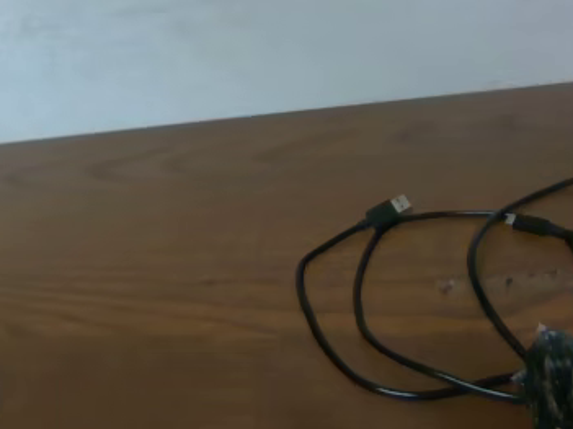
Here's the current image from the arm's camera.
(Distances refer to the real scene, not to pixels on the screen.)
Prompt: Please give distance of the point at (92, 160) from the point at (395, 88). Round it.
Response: 14 inches

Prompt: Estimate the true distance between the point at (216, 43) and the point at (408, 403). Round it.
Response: 17 inches

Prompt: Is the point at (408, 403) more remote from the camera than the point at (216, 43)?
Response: no

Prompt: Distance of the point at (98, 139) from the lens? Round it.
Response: 25 inches

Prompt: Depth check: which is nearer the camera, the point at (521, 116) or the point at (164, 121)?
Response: the point at (521, 116)

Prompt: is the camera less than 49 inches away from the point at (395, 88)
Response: yes

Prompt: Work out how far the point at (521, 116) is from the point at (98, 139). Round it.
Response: 18 inches

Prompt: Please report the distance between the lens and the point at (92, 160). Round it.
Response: 23 inches

